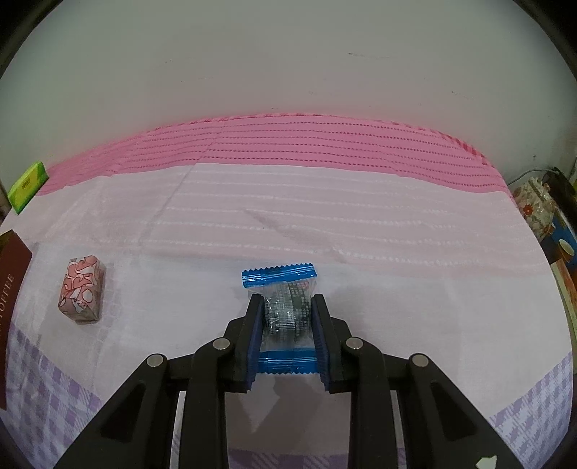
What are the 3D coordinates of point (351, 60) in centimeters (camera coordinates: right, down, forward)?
(9.5, -27.2, 23.3)

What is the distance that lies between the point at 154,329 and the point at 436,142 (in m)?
0.402

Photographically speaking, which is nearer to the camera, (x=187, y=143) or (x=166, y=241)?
(x=166, y=241)

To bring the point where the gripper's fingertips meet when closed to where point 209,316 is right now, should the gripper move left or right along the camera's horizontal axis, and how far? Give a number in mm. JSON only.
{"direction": "left", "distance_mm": 45}

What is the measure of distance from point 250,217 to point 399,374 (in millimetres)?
144

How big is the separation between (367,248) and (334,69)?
28.0 centimetres

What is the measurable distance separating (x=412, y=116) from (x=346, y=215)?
27.8 cm

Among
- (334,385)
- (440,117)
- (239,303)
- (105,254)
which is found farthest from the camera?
(440,117)

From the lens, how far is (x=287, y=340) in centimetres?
10.7

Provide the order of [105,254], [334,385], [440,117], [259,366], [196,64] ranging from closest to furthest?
[334,385] → [259,366] → [105,254] → [196,64] → [440,117]

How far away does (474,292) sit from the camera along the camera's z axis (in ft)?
0.401

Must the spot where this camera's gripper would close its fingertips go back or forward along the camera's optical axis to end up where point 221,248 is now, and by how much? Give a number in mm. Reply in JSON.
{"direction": "forward", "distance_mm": 20}

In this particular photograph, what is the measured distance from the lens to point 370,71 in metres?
0.242

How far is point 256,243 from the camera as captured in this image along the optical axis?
152 mm

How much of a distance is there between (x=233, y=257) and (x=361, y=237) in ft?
0.301

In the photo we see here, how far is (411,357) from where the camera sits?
6.5 centimetres

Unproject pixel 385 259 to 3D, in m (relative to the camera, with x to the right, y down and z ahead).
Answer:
(0.069, 0.010, 0.144)

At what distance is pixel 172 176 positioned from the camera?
21.2 centimetres

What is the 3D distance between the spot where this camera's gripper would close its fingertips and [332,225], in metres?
0.070

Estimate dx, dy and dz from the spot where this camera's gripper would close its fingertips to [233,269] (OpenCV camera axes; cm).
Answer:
(-3.5, -2.1, 0.9)

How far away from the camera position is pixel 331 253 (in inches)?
5.78

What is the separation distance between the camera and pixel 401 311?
118 mm

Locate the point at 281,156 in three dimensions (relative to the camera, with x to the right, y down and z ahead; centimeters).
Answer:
(-0.6, -9.7, 23.0)

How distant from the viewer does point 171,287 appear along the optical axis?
0.422 ft

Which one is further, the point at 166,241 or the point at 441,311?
the point at 166,241

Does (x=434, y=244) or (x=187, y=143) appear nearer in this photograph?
(x=434, y=244)
